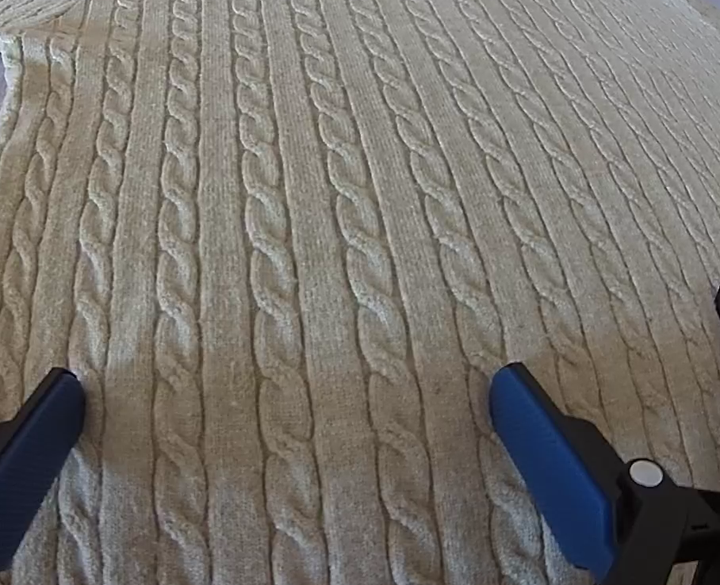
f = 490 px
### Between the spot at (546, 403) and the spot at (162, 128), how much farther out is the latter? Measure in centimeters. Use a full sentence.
Taking the spot at (546, 403) as the reference, the spot at (162, 128) is farther away by 4.5 centimetres.

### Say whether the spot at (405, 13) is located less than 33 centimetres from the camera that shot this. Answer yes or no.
yes

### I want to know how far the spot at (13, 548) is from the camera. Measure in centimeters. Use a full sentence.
Along the camera's viewing axis, the spot at (13, 548) is 6.0 centimetres out.

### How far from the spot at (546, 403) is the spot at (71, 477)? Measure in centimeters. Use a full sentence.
A straight line from the spot at (71, 477) to the spot at (546, 403) would be 10.2 centimetres long.

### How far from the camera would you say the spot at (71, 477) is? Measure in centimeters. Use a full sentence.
The spot at (71, 477) sits 8.9 centimetres from the camera.

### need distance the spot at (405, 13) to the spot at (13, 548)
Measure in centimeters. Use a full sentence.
In the real scene, the spot at (405, 13) and the spot at (13, 548) are separated by 22.6 centimetres, point to point.

